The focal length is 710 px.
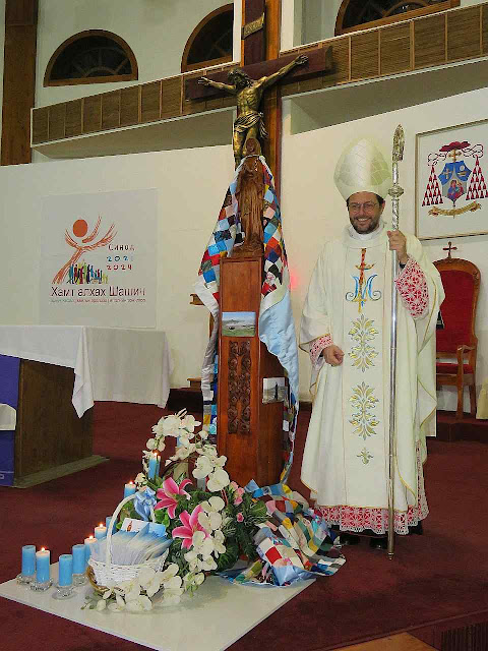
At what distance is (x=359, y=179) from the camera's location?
10.0 feet

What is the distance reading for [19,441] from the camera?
394cm

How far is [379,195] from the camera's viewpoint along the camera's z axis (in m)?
3.09

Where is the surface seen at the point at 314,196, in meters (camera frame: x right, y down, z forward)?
(0.75, -1.37, 7.50)

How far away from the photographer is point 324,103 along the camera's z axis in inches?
311

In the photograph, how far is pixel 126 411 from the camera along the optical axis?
6949mm

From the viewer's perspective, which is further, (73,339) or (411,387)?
(73,339)

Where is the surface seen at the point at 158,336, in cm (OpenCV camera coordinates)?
(-61, 8, 498)

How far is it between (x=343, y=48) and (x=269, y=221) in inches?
191

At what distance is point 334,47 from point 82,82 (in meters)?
4.11

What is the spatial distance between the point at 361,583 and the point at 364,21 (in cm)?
740

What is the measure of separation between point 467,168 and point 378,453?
4.03 m

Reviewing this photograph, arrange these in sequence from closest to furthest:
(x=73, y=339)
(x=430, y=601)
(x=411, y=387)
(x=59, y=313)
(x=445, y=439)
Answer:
(x=430, y=601), (x=411, y=387), (x=73, y=339), (x=445, y=439), (x=59, y=313)

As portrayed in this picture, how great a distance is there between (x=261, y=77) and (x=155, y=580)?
6523 mm

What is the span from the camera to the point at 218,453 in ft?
10.3

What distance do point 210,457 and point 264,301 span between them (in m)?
0.78

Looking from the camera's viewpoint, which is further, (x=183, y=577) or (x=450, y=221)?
(x=450, y=221)

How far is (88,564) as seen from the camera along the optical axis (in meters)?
2.29

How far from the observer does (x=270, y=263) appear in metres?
3.14

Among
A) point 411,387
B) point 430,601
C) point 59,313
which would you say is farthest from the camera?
point 59,313

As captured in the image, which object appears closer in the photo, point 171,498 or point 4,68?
point 171,498

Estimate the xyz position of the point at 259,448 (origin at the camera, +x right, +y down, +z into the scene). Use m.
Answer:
(0.07, 0.53, 3.03)

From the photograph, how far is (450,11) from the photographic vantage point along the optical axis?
673cm
